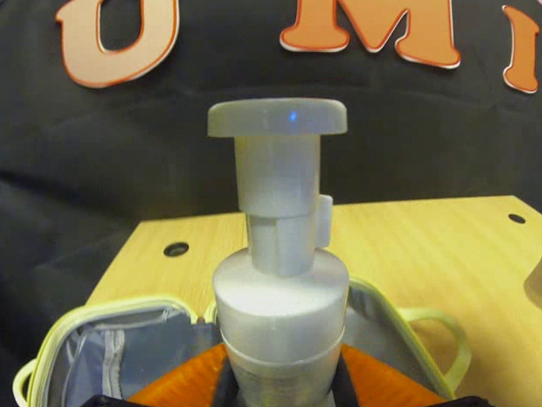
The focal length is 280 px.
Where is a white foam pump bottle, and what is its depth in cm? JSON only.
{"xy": [280, 281], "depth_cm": 8.5}
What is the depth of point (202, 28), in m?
0.35
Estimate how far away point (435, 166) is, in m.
0.60
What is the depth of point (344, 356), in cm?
12.4
